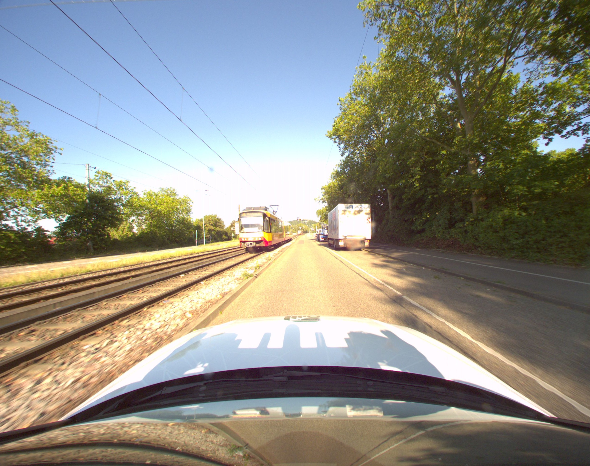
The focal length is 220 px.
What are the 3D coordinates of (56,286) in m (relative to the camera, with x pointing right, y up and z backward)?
(-7.79, -1.72, -7.08)

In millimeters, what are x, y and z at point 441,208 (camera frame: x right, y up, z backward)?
(10017, 1580, -15581)

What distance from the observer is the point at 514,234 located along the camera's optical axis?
9574 mm

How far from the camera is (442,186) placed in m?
13.9

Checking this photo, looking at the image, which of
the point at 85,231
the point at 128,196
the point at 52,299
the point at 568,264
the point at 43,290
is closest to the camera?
the point at 52,299

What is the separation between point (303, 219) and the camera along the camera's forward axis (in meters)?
64.7

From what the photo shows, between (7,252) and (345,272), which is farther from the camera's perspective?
(7,252)

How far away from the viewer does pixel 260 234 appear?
673 inches

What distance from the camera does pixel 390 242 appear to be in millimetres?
22236

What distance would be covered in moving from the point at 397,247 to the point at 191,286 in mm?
16341

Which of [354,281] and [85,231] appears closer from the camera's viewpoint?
[354,281]

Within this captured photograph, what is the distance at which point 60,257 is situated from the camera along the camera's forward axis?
78.8 feet

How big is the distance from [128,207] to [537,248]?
4434cm

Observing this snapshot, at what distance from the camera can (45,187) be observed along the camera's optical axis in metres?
20.8

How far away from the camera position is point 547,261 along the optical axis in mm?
8047

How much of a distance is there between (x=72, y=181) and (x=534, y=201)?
3981 centimetres

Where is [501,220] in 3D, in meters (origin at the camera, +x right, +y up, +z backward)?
(9.38, 0.52, -10.21)

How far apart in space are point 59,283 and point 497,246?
57.0 ft

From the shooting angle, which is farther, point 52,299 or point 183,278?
point 183,278

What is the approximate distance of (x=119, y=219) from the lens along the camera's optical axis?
31.9m

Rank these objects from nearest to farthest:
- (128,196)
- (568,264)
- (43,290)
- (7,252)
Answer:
(43,290) < (568,264) < (7,252) < (128,196)

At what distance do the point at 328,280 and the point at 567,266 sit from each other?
7901 mm

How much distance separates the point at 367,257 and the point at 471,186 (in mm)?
6158
